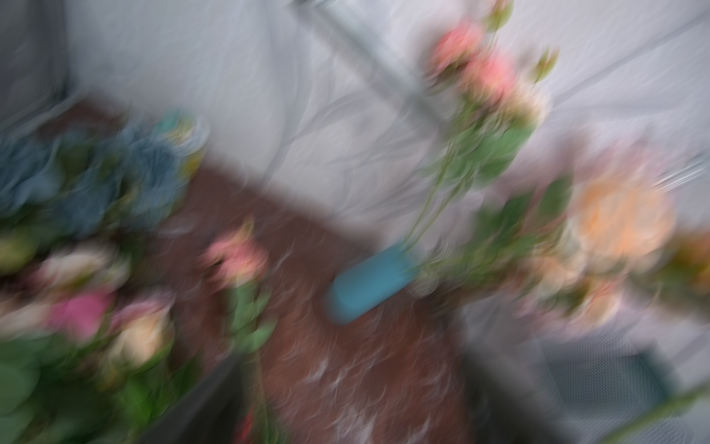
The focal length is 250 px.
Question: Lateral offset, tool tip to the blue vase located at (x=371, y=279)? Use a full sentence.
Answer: Seen from the wrist camera, the blue vase located at (x=371, y=279) is offset from the fingertips by 0.04 metres to the right.

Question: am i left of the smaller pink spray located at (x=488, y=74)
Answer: Yep.

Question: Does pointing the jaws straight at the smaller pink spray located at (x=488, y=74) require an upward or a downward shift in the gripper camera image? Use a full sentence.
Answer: In the camera picture, the vertical way to aim at the smaller pink spray located at (x=488, y=74) is up.

